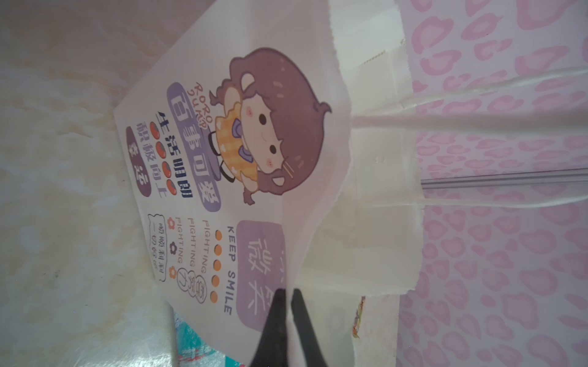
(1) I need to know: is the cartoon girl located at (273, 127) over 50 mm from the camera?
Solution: Yes
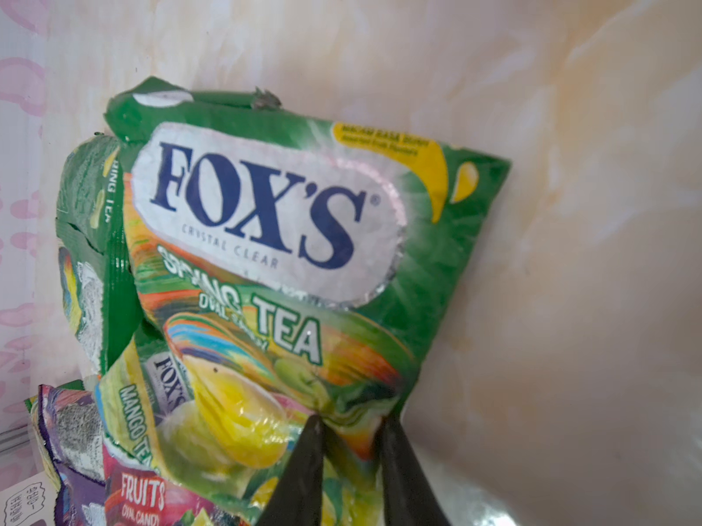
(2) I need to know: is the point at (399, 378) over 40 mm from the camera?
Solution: Yes
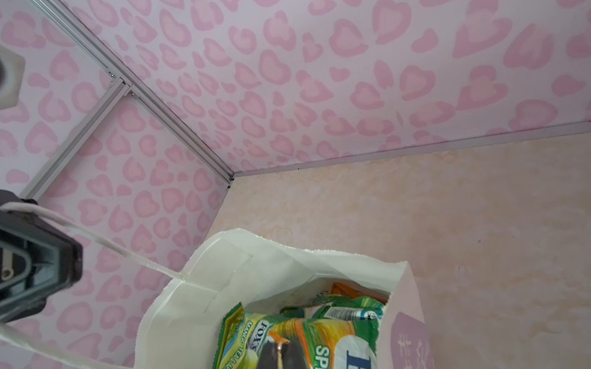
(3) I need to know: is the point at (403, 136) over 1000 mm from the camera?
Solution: No
